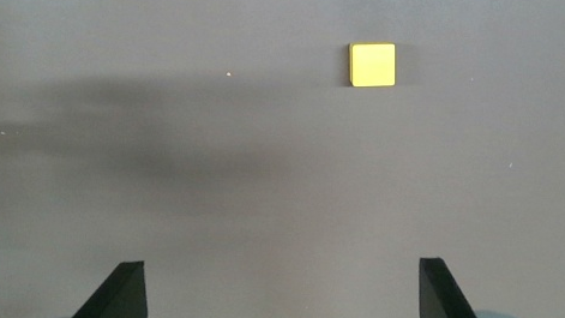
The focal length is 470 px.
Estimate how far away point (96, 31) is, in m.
0.59
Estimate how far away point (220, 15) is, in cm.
58.3
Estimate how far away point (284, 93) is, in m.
0.60
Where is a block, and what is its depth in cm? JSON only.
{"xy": [373, 64], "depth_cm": 54.8}
